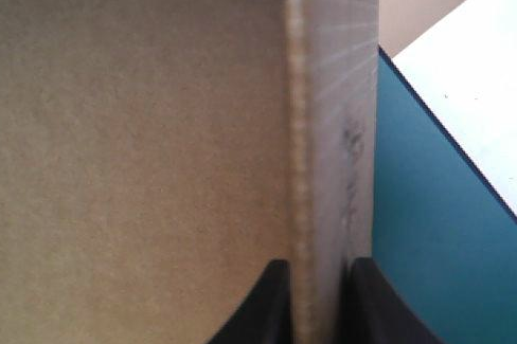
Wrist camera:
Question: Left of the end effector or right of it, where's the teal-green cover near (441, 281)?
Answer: right

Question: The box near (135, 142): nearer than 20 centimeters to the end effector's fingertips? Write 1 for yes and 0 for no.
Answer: 1

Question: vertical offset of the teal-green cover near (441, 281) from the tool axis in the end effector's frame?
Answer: 2.7 inches down

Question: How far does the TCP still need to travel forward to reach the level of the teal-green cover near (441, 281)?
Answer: 4.3 inches

